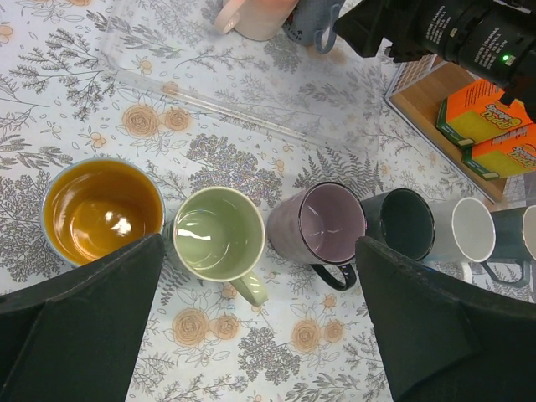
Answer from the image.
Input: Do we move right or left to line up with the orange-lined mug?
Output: left
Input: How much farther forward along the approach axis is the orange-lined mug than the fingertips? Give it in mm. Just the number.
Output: 127
